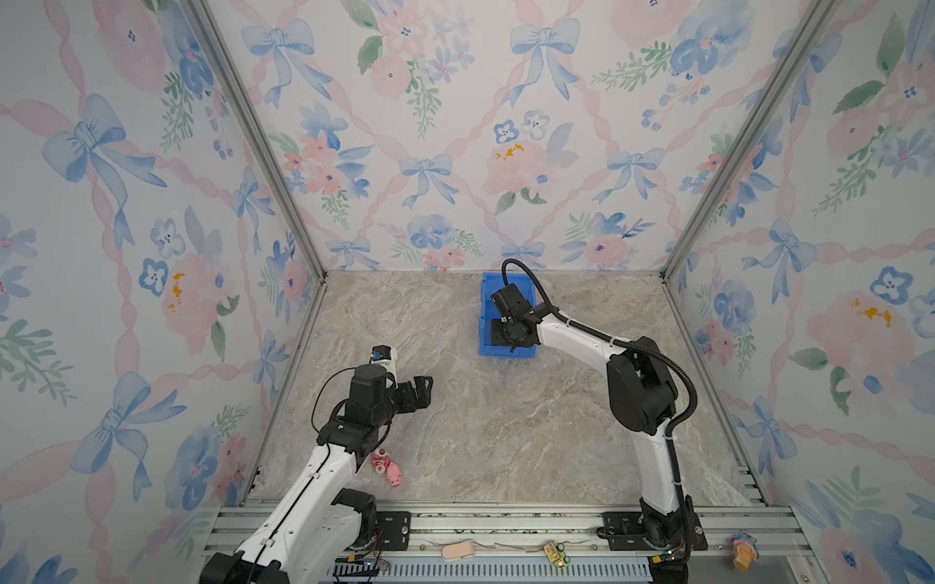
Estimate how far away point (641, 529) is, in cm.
74.5
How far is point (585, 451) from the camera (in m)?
0.865
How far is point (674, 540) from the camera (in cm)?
69.2
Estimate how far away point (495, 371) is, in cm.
99.6
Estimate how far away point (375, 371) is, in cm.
65.6
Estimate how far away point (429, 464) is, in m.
0.845
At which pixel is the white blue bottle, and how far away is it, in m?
(382, 355), 0.742 m
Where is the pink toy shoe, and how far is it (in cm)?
(380, 460), 80.6 cm
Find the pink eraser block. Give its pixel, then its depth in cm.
(455, 550), 71.4 cm
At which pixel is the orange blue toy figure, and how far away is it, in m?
(745, 548), 0.711 m
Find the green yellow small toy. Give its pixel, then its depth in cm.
(555, 552), 71.1 cm
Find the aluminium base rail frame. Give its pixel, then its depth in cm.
(452, 543), 73.0 cm
